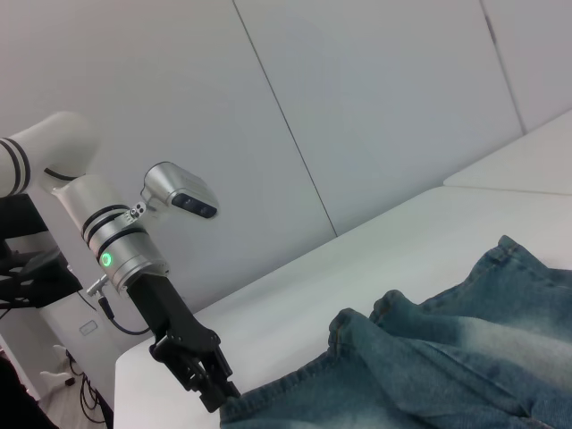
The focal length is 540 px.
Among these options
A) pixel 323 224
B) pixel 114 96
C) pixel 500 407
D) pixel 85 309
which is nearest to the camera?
pixel 500 407

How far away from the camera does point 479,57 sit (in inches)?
36.70

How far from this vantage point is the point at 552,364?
0.361 metres

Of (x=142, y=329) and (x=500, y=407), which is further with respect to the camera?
(x=142, y=329)

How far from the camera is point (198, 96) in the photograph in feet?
2.736

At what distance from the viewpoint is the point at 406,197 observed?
0.949 meters

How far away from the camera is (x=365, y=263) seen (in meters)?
0.743

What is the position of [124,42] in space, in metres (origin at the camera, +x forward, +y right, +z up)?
(0.794, -0.243, 0.253)

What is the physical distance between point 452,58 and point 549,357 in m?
0.669

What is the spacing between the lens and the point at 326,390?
47.2cm

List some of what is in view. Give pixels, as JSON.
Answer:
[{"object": "green ring light", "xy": [106, 259]}]

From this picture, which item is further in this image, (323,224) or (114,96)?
(323,224)

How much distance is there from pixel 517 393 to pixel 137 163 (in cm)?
64.7

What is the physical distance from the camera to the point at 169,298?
20.26 inches

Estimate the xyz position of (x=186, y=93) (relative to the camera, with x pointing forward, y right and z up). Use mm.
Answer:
(828, -161, 187)

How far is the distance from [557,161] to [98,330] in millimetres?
1264

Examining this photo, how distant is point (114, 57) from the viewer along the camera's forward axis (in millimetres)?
795

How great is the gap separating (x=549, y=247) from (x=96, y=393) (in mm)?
1408
